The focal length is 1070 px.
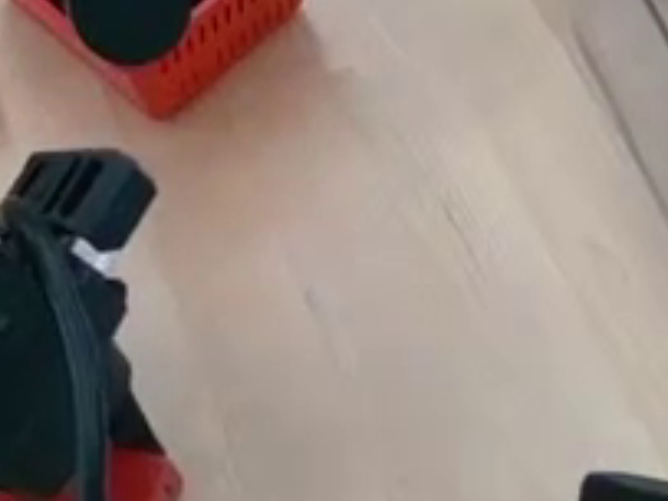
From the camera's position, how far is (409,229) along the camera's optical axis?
435mm

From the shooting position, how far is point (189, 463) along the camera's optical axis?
0.392 m

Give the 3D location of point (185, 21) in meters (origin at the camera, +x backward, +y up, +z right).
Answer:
(-0.405, 0.085, -0.056)

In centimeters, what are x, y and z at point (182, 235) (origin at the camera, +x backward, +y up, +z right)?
(-44.4, 0.6, -6.4)

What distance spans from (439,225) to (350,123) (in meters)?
0.063

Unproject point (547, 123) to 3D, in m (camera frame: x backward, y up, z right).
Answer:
(-0.454, 0.050, 0.084)

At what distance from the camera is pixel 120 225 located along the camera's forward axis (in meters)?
0.331

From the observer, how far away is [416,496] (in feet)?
1.243

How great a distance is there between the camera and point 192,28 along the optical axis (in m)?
0.435

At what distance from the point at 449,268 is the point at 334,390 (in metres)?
0.067

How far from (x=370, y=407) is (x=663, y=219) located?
0.436 ft

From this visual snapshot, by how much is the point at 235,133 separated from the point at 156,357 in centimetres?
10.9

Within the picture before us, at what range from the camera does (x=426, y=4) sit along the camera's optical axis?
49.2cm

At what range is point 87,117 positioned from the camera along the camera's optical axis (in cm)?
48.0

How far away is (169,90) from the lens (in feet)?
1.500

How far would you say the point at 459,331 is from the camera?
0.410 m
